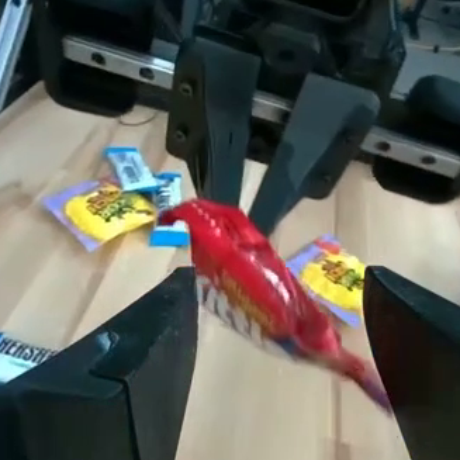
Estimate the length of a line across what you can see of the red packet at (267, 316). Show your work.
True size ≈ 1.7 cm
Edges: (245, 335), (302, 289)
Size in pixels = √((302 − 245)² + (335 − 289)²) = 73 px
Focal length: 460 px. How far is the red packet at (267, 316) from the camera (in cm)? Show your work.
Distance = focal length × true size / size in pixels = 460 × 1.7 / 73 = 10.7 cm
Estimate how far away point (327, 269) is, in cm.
39.5
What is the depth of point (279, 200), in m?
0.15
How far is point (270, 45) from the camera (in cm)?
17.0
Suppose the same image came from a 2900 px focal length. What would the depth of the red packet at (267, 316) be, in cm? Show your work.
Distance = focal length × true size / size in pixels = 2900 × 1.7 / 73 = 67.5 cm
